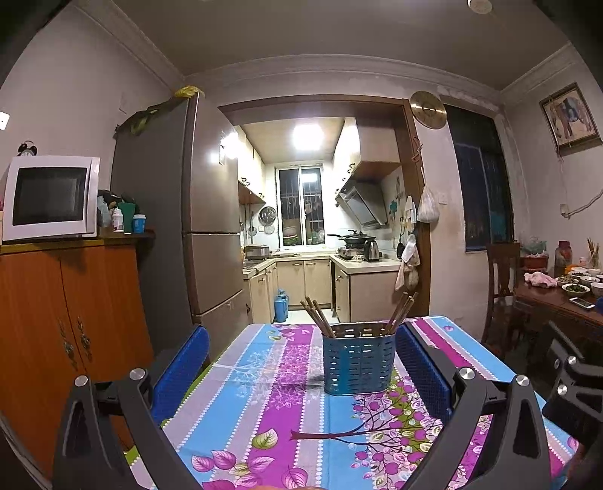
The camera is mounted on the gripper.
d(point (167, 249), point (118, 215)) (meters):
0.282
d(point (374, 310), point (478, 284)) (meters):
0.967
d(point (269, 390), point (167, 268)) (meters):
0.734
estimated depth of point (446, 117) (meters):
1.396
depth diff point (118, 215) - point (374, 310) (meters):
-1.175
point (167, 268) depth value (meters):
0.910
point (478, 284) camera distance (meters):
1.525
